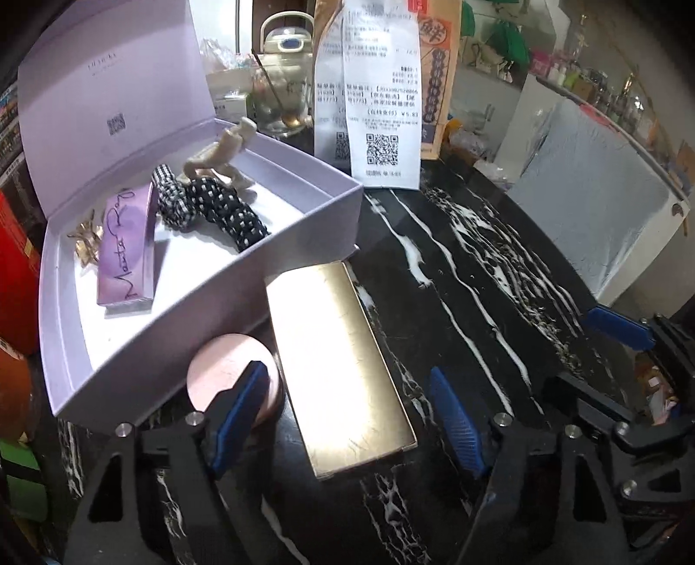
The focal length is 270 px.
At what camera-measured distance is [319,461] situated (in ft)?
0.291

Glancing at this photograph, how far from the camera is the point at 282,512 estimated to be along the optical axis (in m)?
0.100

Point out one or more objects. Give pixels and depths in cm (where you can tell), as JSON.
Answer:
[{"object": "glass jar", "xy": [278, 100]}, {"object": "dotted hair band", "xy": [226, 213]}, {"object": "gold box", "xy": [339, 370], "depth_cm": 11.2}, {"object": "pink round case", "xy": [226, 373], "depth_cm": 12.0}, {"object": "open lilac box", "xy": [208, 278], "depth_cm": 10.7}, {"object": "gold clip", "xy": [87, 243]}]

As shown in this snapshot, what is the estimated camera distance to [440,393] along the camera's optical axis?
9.9 cm

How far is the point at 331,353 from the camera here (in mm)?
116

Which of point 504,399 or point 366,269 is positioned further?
point 366,269

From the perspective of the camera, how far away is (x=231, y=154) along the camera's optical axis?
0.161 meters

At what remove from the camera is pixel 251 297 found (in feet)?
0.455

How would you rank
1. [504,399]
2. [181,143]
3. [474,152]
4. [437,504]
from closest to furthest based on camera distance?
[437,504] < [504,399] < [181,143] < [474,152]

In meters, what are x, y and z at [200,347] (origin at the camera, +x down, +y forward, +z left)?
(0.029, 0.126, 0.079)

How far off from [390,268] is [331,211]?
71 millimetres

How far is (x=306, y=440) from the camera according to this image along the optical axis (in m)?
0.094

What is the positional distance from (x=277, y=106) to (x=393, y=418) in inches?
16.42

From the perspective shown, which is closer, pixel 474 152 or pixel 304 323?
pixel 304 323

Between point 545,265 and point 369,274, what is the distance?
0.199m

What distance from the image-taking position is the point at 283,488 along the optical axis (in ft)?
0.356

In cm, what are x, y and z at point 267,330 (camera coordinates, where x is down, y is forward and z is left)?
(2.2, 16.0, 4.9)

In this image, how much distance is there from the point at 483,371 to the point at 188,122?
0.360 meters
